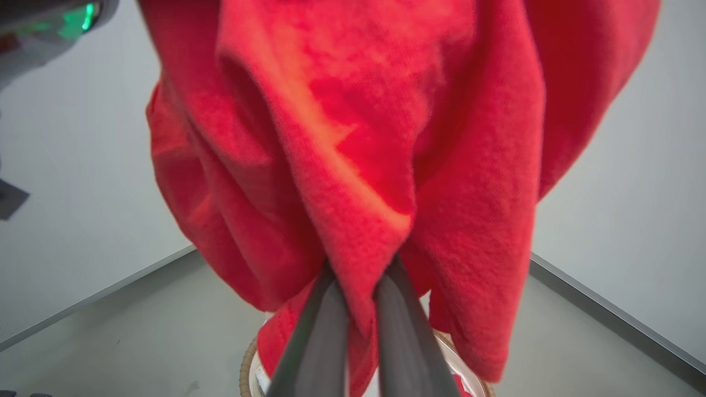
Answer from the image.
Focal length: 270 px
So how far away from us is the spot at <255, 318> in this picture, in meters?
0.522

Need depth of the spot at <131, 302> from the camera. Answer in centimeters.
52.6

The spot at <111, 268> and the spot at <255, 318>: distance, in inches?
10.5

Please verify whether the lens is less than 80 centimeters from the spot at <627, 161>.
Yes.

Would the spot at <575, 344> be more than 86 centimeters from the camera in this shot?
No.

